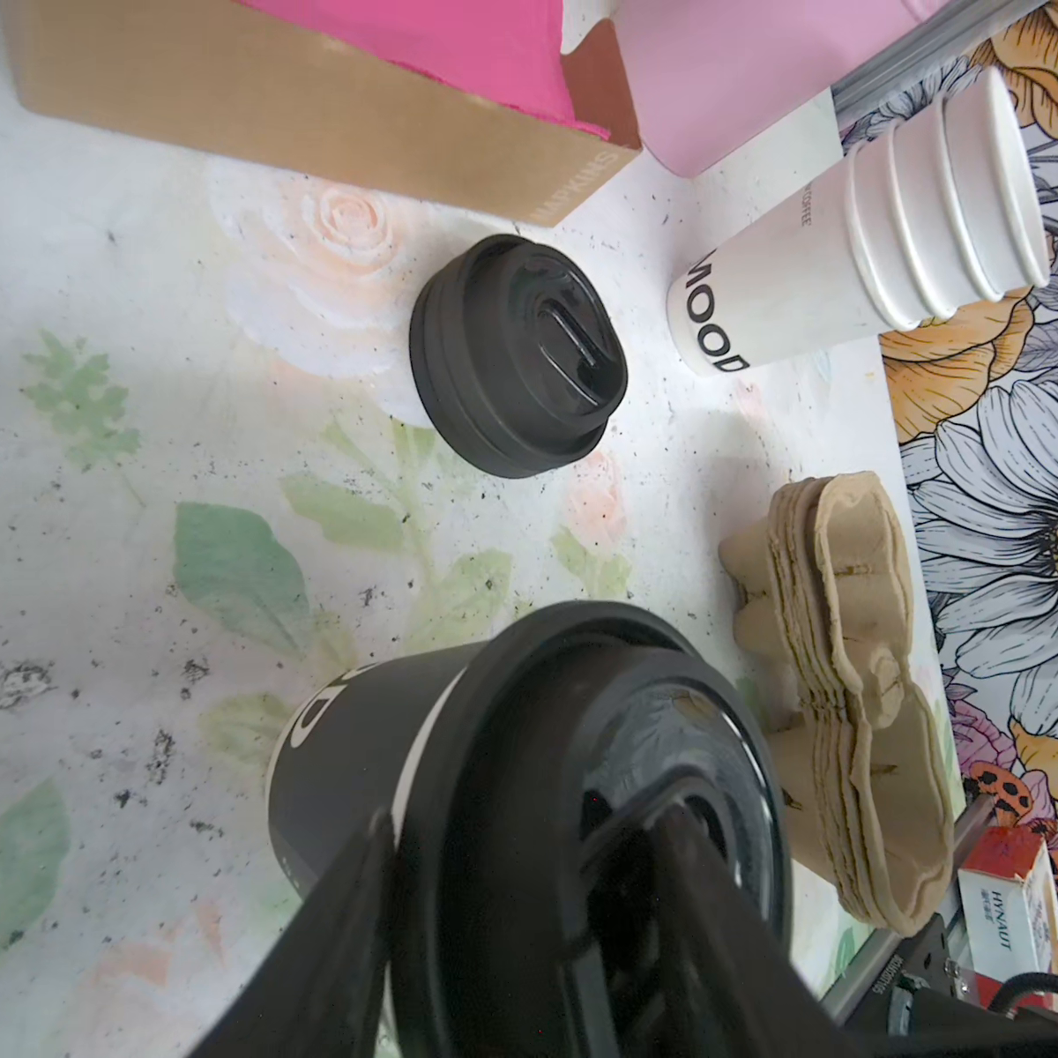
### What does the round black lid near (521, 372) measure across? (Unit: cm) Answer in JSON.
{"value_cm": 8.6}

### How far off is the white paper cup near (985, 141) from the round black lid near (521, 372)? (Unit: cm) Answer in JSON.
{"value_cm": 20.2}

